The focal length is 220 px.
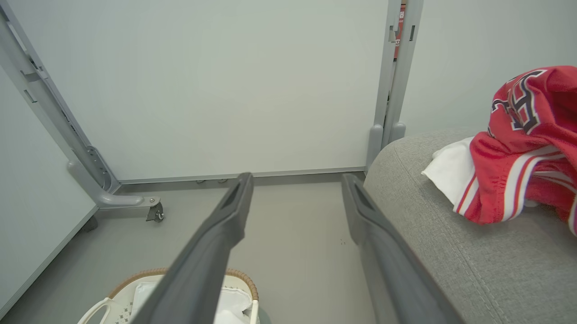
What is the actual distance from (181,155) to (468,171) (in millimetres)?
774

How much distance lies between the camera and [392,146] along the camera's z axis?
1.401 ft

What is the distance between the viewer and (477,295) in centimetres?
20.2

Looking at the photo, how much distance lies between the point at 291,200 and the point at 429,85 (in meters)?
0.545

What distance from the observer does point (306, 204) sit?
2.473 feet

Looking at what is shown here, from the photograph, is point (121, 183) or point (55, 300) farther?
point (121, 183)

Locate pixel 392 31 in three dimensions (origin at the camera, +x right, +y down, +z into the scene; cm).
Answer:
(26.6, -32.8, 55.0)

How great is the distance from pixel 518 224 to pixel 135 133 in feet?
2.988

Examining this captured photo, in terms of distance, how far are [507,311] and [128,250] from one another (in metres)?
0.853

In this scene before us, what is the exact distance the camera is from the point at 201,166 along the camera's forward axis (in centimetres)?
78.7

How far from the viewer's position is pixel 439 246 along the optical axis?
0.830 ft

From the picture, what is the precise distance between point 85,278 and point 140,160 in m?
0.385

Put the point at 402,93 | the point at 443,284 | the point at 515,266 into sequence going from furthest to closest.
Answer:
1. the point at 402,93
2. the point at 443,284
3. the point at 515,266

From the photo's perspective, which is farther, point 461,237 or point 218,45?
point 218,45

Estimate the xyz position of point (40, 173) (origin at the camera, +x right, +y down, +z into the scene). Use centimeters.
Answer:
(-66.2, 3.2, 56.1)

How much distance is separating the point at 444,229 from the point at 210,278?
0.949 ft

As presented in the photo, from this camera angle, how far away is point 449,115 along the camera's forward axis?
657 mm

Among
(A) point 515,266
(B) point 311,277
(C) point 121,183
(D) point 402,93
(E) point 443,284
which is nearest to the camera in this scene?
(A) point 515,266

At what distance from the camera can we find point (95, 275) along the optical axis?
0.608 m

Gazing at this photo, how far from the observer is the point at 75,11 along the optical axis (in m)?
0.524

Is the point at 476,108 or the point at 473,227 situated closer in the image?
the point at 473,227

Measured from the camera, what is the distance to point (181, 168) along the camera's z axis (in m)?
0.794

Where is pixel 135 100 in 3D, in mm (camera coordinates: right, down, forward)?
(-459, -185, 659)
